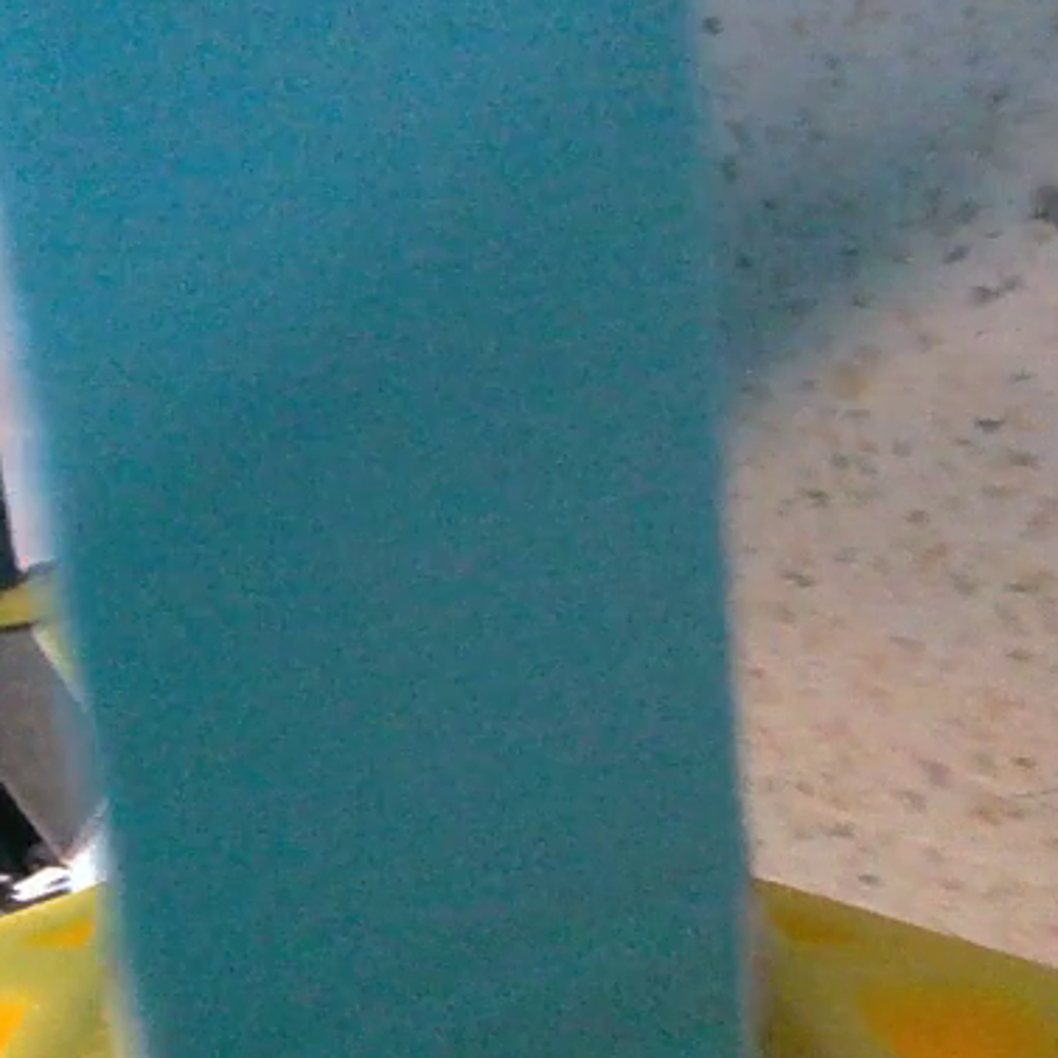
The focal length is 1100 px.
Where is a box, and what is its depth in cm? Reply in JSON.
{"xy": [355, 399], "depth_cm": 5.6}
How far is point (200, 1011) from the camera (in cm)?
6.1
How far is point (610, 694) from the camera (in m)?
0.061
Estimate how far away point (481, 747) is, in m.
0.060
